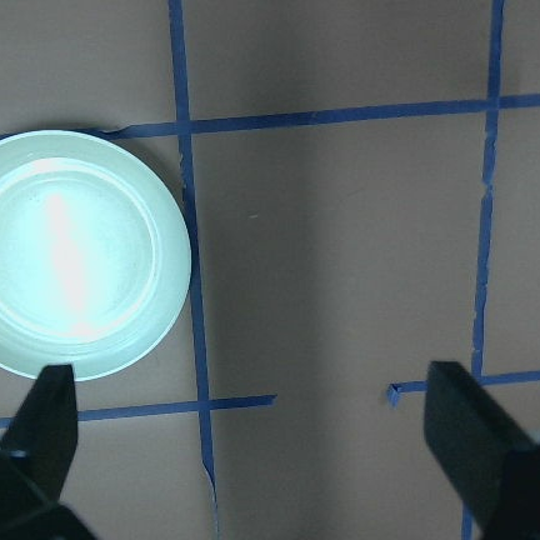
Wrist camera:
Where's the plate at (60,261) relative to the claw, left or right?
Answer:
It's left for the plate at (60,261).
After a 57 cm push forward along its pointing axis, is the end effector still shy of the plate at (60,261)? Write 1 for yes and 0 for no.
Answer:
0
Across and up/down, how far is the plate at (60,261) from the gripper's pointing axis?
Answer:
Shift 13.4 cm left and 4.2 cm down.
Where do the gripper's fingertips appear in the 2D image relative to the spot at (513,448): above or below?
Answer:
The gripper's fingertips appear above the spot at (513,448) in the 2D image.
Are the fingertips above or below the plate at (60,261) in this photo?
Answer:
The fingertips appear below the plate at (60,261) in the photo.
